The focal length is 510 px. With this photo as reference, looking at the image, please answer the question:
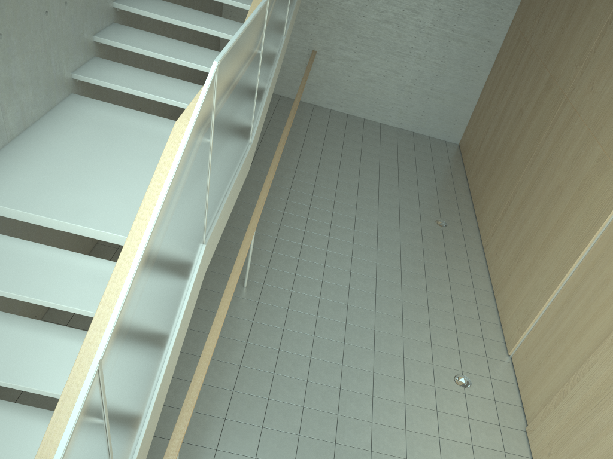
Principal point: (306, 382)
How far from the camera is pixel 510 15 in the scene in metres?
8.22

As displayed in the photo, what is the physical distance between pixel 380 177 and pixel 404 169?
662mm

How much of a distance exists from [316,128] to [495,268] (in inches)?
169

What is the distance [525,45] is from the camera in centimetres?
741

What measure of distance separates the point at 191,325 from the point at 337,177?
410 cm

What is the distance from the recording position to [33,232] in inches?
163

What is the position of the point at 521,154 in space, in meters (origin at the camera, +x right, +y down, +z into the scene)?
(2.81, -2.97, 6.65)

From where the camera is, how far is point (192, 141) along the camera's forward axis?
7.47ft

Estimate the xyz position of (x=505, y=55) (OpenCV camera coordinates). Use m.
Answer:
(3.21, -5.27, 8.21)

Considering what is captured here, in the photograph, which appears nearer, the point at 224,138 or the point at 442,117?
the point at 224,138

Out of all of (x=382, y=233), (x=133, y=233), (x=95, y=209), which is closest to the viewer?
(x=133, y=233)

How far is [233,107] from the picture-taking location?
307 cm

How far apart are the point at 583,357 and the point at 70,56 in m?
4.92

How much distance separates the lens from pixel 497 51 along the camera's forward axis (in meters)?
8.59

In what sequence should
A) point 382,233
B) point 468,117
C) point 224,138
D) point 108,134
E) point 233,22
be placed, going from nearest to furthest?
point 224,138 < point 108,134 < point 233,22 < point 382,233 < point 468,117

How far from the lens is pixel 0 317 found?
289 centimetres

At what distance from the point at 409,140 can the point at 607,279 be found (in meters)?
6.22

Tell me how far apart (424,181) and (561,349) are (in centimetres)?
465

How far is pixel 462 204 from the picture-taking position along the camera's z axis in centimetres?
806

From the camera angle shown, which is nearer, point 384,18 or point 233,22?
point 233,22

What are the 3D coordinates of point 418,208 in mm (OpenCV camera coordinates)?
(1674, -2593, 7626)

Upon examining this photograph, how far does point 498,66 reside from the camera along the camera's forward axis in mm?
8441

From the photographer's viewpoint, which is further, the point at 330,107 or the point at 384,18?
the point at 330,107
